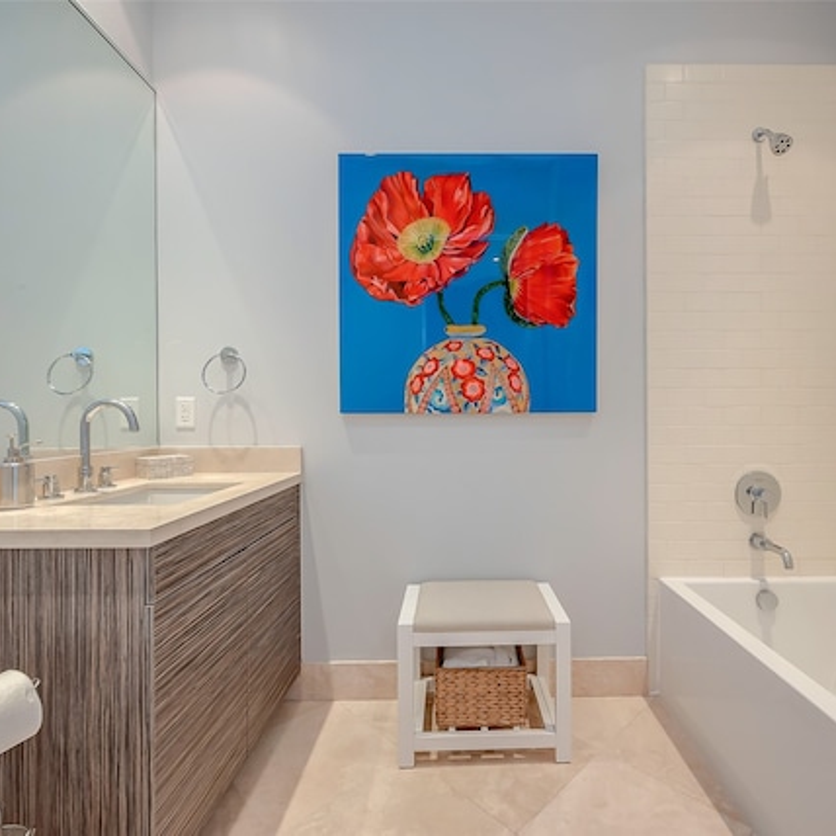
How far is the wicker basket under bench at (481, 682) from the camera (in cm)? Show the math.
Opposite edges: (434, 687), (529, 687)
Actual size ≈ 29.6 cm
Size in the image = 529 - 434 = 95 px
Focal length ≈ 640 px
Depth = focal length · actual size / size in the image = 640 · 29.6 / 95 = 199.4 cm
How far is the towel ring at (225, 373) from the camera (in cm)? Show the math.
Opposite edges: (224, 346), (224, 395)
Actual size ≈ 17.9 cm
Size in the image = 395 - 346 = 49 px
Depth = focal length · actual size / size in the image = 640 · 17.9 / 49 = 233.8 cm
